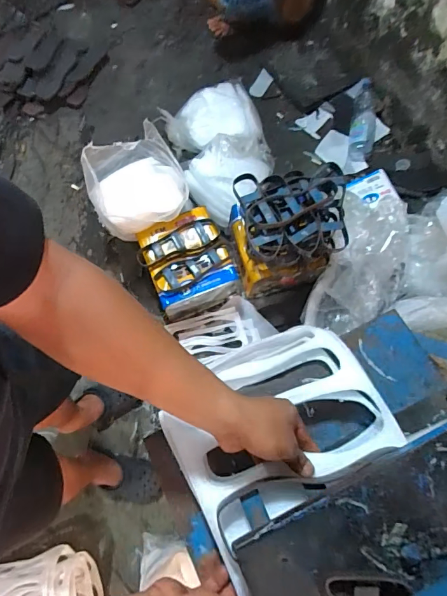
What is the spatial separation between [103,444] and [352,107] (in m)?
1.47

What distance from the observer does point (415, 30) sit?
1201 millimetres

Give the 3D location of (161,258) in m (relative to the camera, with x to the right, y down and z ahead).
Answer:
(-0.185, -0.121, 1.127)

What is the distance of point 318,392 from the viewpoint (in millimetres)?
516

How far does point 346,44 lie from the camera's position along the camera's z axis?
4.827ft

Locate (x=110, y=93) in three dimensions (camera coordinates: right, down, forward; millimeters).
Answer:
(-507, -926, 1628)

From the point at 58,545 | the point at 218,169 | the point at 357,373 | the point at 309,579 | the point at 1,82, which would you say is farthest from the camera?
the point at 1,82

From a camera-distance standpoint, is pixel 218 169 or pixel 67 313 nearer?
pixel 67 313

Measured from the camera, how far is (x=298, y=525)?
399mm

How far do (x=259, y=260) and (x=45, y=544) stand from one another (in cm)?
99.9

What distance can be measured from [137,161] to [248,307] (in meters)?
0.58

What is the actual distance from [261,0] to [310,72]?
13.00 inches

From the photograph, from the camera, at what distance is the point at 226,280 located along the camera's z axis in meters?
1.12

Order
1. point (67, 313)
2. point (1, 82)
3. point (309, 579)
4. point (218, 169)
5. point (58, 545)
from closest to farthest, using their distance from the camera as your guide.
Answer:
point (67, 313) < point (309, 579) < point (58, 545) < point (218, 169) < point (1, 82)

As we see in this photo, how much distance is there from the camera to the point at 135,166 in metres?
1.10

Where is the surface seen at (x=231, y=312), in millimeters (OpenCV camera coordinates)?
(22, 42, 1301)

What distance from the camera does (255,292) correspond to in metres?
1.27

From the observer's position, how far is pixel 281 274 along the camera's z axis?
1128 mm

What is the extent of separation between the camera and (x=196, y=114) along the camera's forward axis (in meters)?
1.40

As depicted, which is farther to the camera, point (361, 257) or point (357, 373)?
point (361, 257)

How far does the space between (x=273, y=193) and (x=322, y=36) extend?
931mm

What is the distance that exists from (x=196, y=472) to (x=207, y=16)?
175.3 centimetres

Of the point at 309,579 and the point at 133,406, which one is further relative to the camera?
the point at 133,406
